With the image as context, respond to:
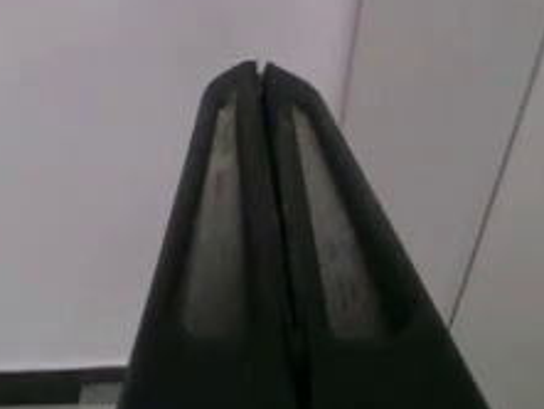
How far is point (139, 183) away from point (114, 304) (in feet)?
0.529

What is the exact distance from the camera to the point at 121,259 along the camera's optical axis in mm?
741

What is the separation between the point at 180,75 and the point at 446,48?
247mm

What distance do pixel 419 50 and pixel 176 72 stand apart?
0.215 metres

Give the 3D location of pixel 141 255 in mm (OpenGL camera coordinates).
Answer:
(-122, -46, -739)

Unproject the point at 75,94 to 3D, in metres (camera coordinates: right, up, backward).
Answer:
(-0.153, 0.085, -0.607)

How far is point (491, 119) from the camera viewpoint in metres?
0.374

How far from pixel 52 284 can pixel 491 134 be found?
0.498m

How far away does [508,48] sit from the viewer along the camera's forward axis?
1.147 feet

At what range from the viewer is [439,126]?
0.439 meters

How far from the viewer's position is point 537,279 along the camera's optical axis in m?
0.435

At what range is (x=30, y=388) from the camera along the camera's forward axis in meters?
0.843

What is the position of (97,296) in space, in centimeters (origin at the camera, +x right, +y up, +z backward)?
(-17.0, -8.8, -77.2)

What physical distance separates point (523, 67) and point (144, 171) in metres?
0.394

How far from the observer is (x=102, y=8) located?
0.560m

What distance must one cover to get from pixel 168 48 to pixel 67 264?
0.252m

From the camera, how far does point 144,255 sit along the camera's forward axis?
73.8 centimetres

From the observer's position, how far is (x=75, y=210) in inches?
27.18
